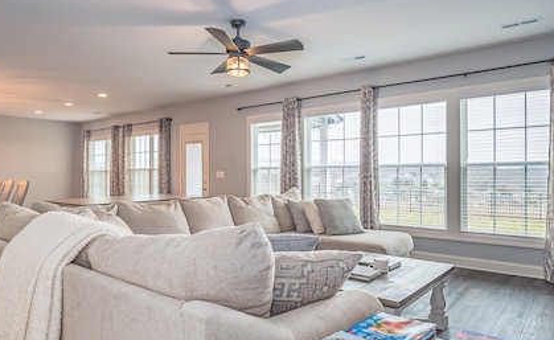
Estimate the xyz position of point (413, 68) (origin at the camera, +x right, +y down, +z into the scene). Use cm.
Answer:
(180, -135, 557)

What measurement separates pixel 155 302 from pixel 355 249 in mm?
3292

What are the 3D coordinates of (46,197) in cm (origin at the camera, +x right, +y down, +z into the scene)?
(-626, 76, 1072)

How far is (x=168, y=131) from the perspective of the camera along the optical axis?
8.61 metres

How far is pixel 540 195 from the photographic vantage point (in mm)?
4726

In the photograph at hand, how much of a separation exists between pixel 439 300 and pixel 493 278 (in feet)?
6.37

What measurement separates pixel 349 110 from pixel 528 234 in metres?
2.80

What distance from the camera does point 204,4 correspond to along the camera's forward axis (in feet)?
11.9

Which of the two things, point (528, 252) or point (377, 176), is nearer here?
point (528, 252)

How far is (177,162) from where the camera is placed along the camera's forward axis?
8.55 metres

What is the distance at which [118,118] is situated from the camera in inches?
392

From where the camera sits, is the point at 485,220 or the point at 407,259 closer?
the point at 407,259

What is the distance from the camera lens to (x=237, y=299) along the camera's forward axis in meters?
1.19

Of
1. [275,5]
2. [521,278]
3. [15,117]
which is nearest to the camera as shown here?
[275,5]

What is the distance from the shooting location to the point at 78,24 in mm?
4061

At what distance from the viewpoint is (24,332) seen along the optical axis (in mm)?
1533

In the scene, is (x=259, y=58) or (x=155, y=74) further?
(x=155, y=74)

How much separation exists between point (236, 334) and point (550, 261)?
461cm

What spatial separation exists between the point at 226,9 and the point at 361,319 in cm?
314

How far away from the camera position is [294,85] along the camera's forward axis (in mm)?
6768

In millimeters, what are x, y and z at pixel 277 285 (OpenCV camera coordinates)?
(-2, 386, 1345)

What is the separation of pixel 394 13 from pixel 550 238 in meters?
2.93

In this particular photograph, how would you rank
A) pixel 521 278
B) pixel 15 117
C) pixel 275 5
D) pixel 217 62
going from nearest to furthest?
pixel 275 5, pixel 521 278, pixel 217 62, pixel 15 117
